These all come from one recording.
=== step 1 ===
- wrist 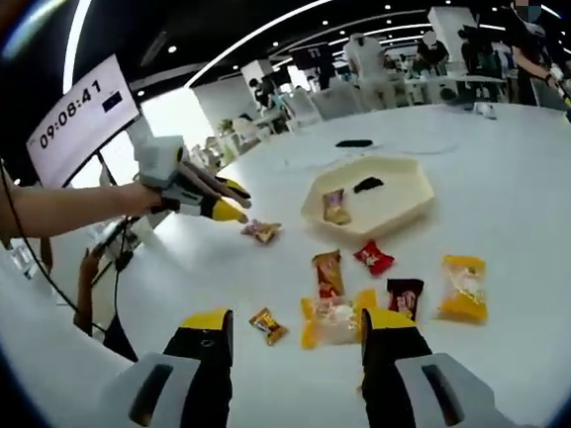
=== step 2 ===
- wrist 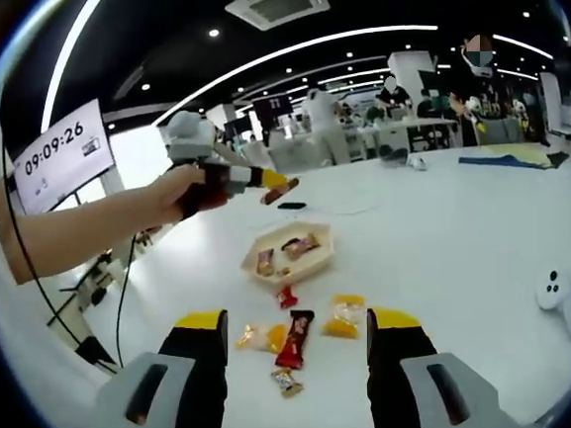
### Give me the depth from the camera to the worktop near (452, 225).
34.7 centimeters

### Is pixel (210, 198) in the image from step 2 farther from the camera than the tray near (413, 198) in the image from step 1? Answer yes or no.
yes

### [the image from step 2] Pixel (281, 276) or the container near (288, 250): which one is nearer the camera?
pixel (281, 276)

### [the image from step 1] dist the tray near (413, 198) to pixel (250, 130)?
351.9 centimeters

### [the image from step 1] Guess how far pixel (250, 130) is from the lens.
338.1 centimeters

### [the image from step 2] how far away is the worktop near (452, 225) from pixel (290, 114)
304.8 centimeters

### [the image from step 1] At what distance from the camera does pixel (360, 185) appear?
33.9 centimeters

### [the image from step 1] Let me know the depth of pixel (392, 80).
171.1 centimeters

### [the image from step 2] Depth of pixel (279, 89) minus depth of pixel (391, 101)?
220.5 centimeters

